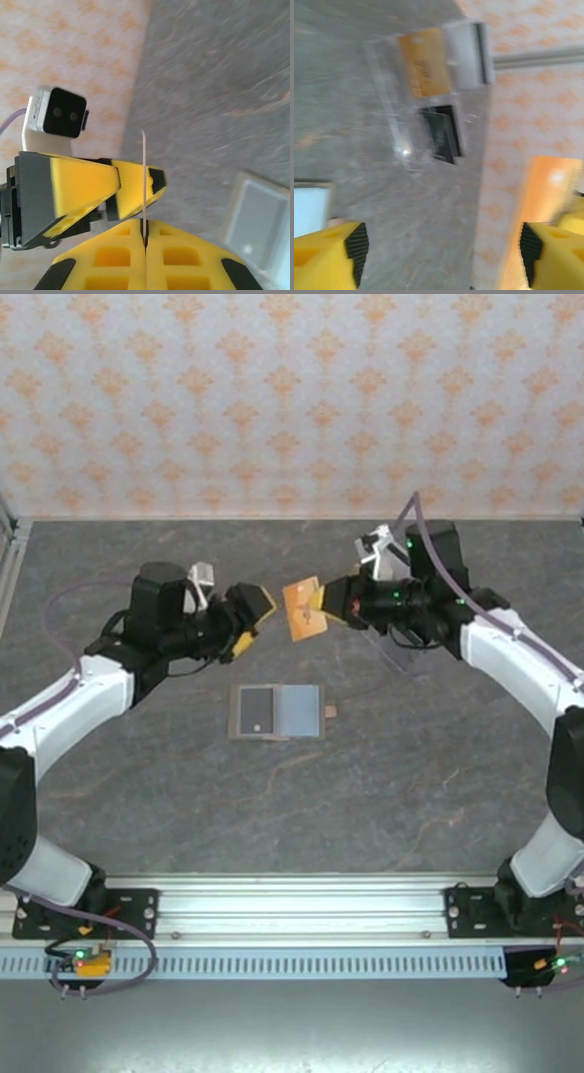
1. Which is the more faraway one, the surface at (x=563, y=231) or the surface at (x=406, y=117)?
surface at (x=406, y=117)
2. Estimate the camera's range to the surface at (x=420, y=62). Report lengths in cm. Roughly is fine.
32
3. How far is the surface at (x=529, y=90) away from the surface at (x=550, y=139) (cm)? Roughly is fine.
17
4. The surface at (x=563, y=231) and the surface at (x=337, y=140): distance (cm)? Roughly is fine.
25
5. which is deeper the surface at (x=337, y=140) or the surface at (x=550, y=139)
surface at (x=550, y=139)
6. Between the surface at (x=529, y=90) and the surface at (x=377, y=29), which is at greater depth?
surface at (x=529, y=90)
